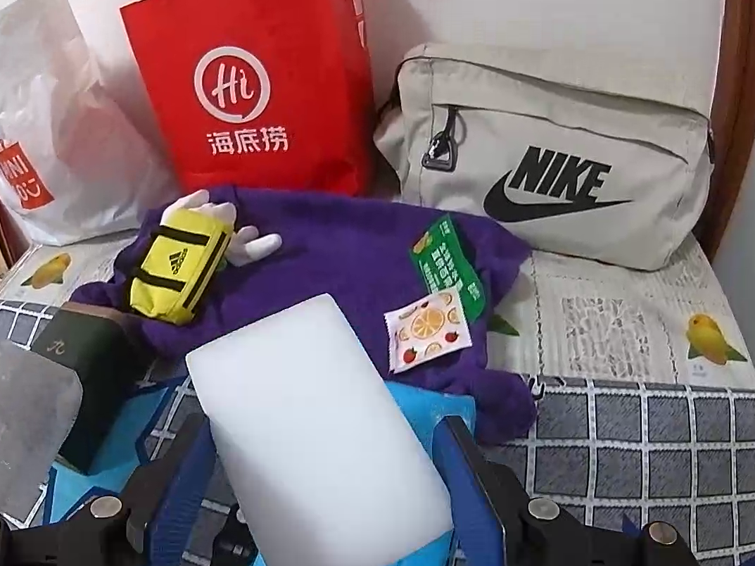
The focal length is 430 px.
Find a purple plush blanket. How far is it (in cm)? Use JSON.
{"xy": [345, 247], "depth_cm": 41.6}
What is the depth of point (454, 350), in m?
0.279
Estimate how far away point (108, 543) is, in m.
0.063
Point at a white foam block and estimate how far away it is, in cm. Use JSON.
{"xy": [337, 488], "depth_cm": 10.1}
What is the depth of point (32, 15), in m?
0.294
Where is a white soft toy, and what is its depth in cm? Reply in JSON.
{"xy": [247, 247], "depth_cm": 39.8}
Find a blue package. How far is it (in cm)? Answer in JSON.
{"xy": [122, 450], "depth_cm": 29.2}
